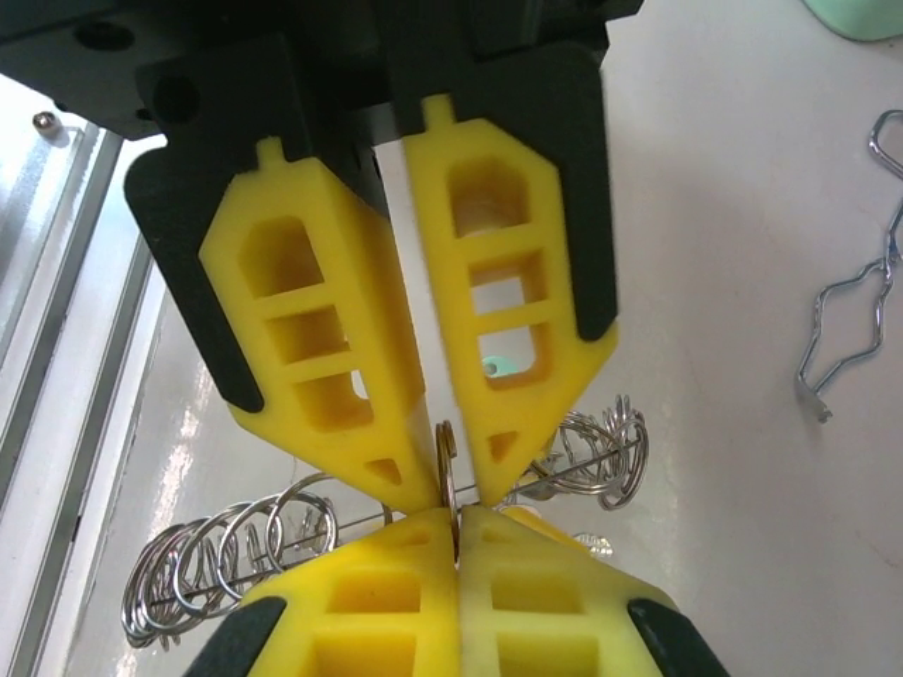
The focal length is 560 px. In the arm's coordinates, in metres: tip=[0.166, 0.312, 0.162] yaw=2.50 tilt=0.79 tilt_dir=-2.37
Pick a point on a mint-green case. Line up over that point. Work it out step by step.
Mint-green case: at (869, 21)
Where the gripper would land: (400, 523)
Error right in the image ≈ 0.280 m
Error up in the image ≈ 0.297 m
Image right, in the arm's axes = (cos(yaw), sin(yaw)) = (cos(2.50), sin(2.50)) = (-0.801, 0.598)
Image up, in the arm's axes = (-sin(yaw), cos(yaw)) = (-0.598, -0.801)
Move = error right · image right + error up · image up = 0.280 · (-0.801, 0.598) + 0.297 · (-0.598, -0.801) = (-0.402, -0.070) m
Goal = tip + move = (0.166, 0.312) + (-0.402, -0.070) = (-0.236, 0.242) m
Distance to move = √((-0.402)² + (-0.070)²) = 0.408 m
Lined up before moving (within 0.02 m)? 0.408 ≥ 0.02, so no
